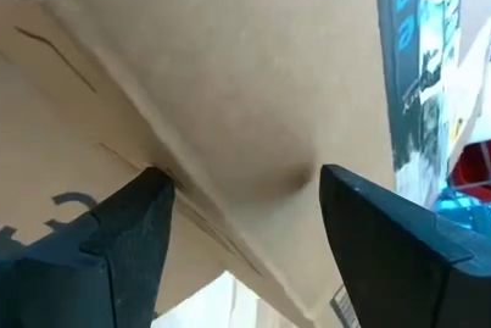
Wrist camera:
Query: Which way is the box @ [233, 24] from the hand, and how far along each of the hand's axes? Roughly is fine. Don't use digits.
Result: zero centimetres to the left; four centimetres up; one centimetre back
